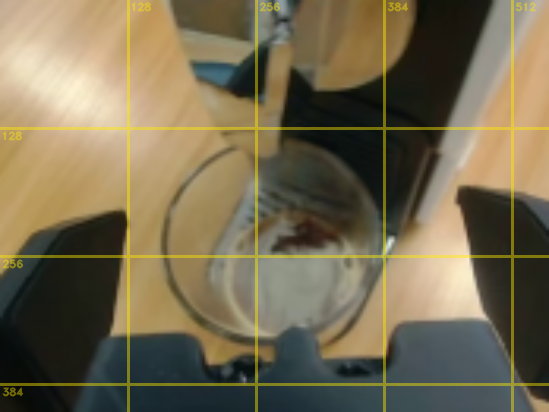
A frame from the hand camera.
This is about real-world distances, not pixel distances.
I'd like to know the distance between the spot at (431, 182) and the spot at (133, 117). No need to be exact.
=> About 207 millimetres
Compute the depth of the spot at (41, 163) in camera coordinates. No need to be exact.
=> About 297 millimetres
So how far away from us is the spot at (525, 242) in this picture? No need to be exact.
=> About 88 millimetres
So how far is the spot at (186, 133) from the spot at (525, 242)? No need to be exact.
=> About 235 millimetres
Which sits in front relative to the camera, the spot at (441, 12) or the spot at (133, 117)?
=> The spot at (441, 12)
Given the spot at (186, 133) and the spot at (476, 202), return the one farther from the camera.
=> The spot at (186, 133)
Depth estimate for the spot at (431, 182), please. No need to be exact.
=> About 181 millimetres
